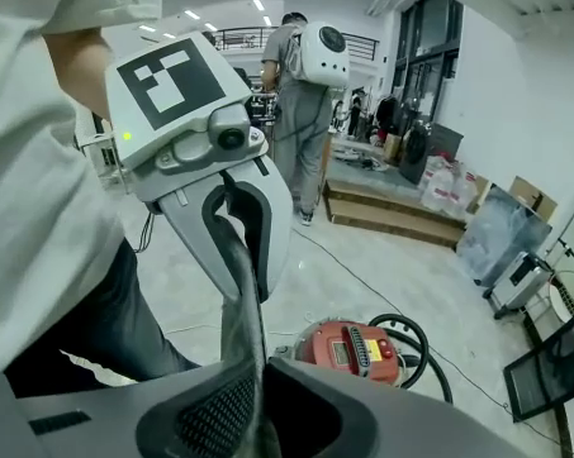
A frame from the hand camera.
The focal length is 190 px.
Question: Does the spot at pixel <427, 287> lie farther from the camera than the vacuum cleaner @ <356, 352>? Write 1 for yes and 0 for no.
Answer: 1

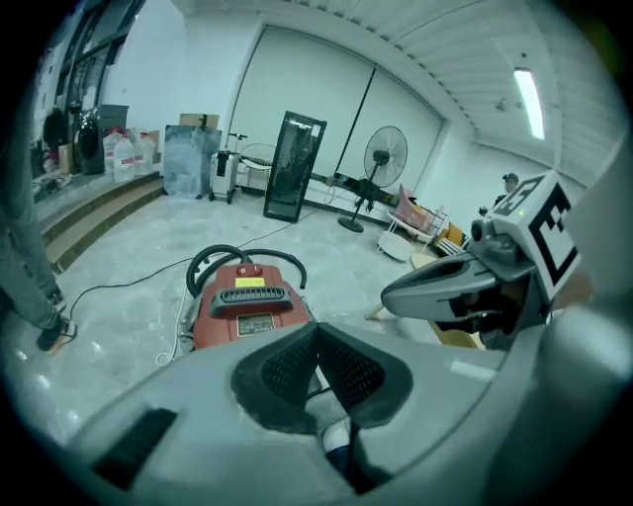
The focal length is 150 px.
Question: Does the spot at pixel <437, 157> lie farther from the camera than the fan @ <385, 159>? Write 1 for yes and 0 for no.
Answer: 1

